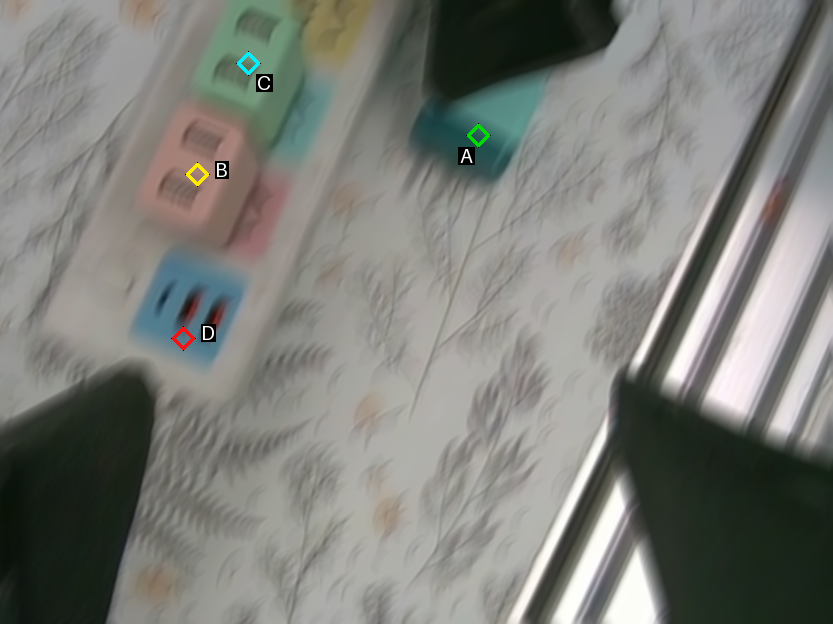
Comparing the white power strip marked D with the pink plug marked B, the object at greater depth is the white power strip.
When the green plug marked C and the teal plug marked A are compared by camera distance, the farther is the teal plug.
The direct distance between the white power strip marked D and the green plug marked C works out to 4 inches.
